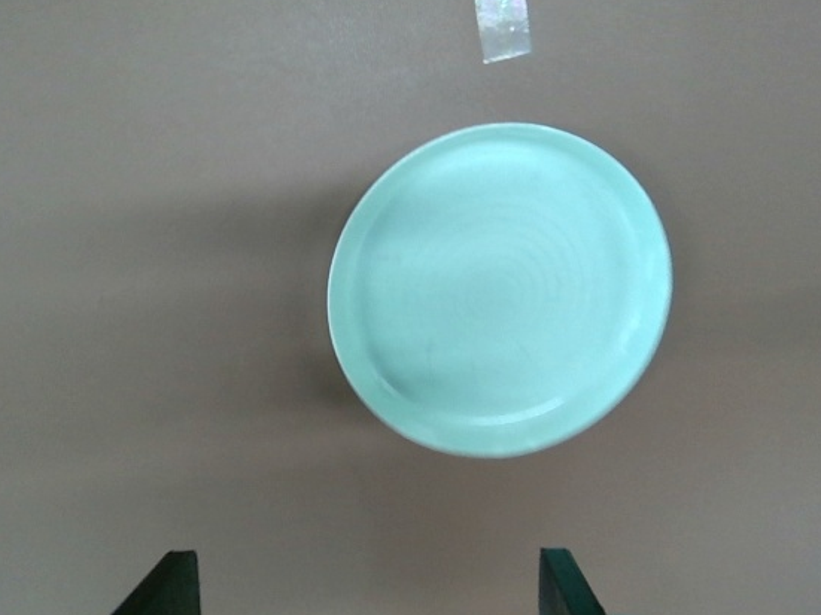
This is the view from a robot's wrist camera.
1. What is the distance that the fingertips are from the plate at <501, 277>? (in cm)
About 19.5 cm
